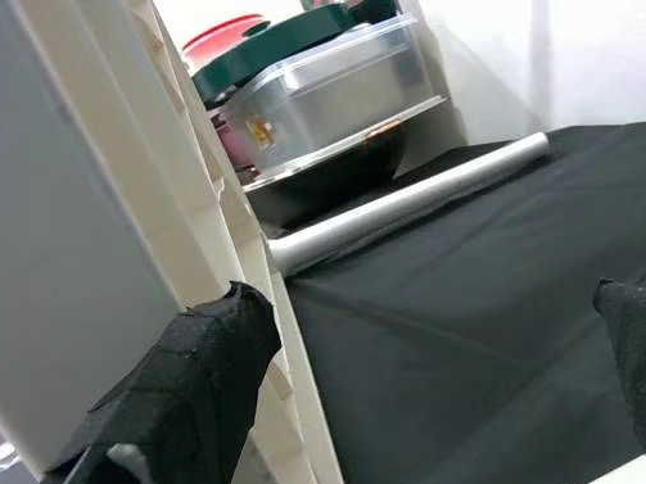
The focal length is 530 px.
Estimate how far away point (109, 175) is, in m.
0.082
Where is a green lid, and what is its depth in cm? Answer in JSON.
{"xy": [266, 45], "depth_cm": 76.2}
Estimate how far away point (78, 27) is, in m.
0.089
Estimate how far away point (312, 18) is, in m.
0.759
